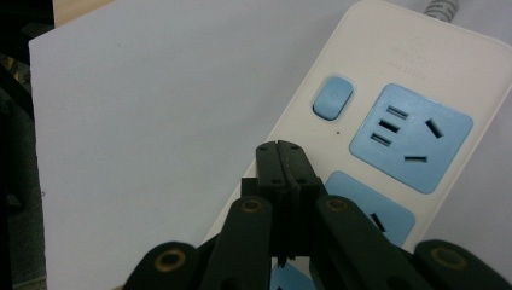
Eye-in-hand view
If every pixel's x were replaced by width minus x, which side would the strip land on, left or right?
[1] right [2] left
2
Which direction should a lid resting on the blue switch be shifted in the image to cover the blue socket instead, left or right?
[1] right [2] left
1
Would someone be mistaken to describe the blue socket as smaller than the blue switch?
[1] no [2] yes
2
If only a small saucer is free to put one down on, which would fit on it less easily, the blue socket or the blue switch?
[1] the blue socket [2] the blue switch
1
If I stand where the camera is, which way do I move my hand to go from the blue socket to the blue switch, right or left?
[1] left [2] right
1
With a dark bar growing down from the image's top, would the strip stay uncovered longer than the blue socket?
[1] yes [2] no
2
